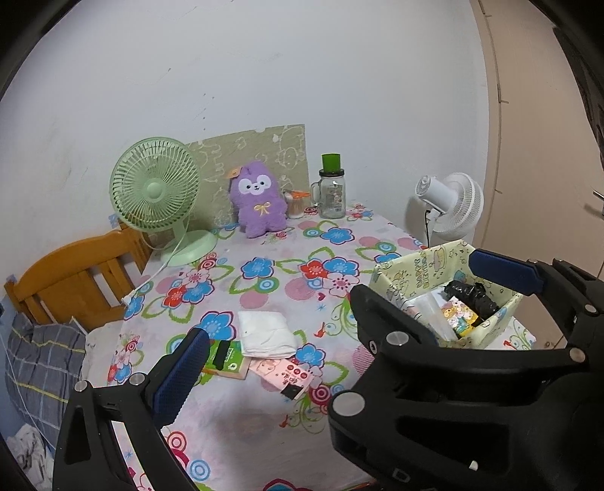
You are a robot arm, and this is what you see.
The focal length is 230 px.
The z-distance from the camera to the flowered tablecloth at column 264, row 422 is 22.4cm.
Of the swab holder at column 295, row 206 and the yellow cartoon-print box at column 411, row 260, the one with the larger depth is the swab holder.
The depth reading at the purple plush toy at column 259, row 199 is 59.2cm.
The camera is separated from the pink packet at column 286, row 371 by 27.3cm.
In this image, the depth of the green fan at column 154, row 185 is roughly 38.0cm.
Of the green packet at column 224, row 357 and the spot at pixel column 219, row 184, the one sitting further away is the spot at pixel column 219, row 184.
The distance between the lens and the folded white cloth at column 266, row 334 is 29.6cm.
